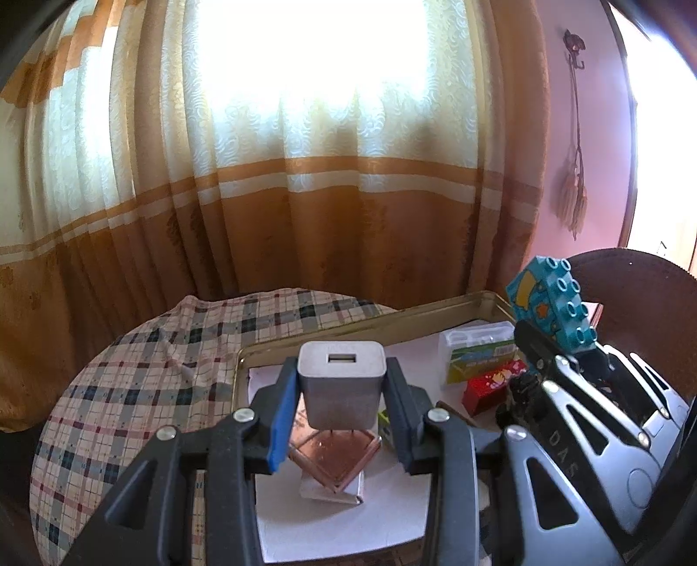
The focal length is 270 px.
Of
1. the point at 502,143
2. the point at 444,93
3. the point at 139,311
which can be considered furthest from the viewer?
the point at 139,311

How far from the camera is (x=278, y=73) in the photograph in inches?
13.91

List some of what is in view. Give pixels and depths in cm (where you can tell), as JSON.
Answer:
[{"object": "clear-lidded green box", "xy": [479, 353]}, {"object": "copper-coloured square tile", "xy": [336, 457]}, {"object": "small red box", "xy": [492, 388], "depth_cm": 18.6}, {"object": "gold metal tray", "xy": [290, 350]}, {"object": "small white box", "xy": [328, 495], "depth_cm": 14.3}, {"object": "grey USB wall charger", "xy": [342, 383], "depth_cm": 10.6}]

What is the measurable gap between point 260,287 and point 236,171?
272 millimetres

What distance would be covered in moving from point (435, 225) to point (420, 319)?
0.302 m

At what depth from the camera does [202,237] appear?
587 mm

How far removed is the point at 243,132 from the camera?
0.437 metres

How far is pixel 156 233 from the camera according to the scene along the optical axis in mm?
536

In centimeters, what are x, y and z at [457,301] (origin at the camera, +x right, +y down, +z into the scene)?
(12.9, 0.3, 27.7)

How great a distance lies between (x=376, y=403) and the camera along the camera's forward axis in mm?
112

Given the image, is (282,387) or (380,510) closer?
(282,387)

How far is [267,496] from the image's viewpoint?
156 millimetres

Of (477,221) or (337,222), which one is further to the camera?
(337,222)

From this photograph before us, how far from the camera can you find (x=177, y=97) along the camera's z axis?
0.386 meters

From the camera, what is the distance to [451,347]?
206mm

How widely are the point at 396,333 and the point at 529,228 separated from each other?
12.85 inches

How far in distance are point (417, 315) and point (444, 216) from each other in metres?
0.294

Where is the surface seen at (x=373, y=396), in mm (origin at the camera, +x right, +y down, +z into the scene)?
(14, 43, 110)
